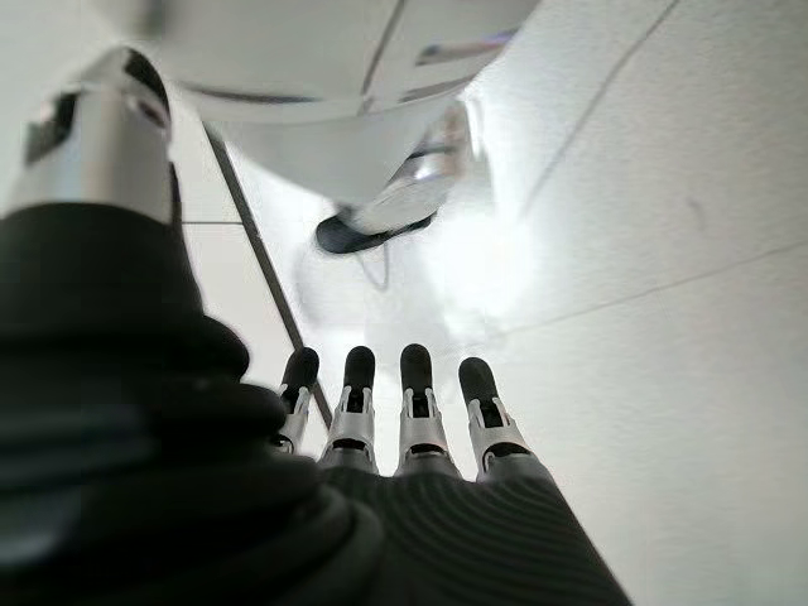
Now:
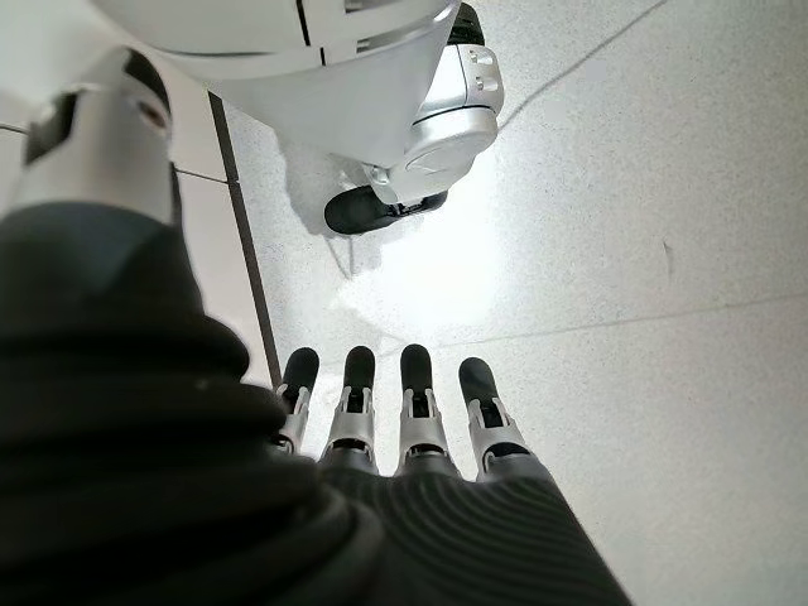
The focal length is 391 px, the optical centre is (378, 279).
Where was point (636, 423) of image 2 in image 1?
[695, 391]
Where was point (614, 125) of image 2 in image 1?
[611, 91]
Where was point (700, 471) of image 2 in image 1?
[774, 431]
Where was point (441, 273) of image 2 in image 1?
[460, 271]
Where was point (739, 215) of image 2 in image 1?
[766, 155]
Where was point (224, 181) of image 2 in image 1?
[239, 222]
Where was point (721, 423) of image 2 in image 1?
[789, 377]
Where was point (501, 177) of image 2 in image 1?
[504, 165]
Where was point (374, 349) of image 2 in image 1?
hidden
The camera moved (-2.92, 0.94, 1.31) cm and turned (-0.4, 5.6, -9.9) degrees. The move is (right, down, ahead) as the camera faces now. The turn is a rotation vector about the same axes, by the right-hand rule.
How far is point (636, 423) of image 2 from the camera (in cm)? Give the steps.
In image 1: (695, 391)
Lens distortion: too large to triangulate
Depth ≈ 63.0 cm
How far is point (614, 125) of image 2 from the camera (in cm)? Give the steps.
In image 1: (611, 91)
Lens distortion: too large to triangulate
Depth ≈ 57.4 cm
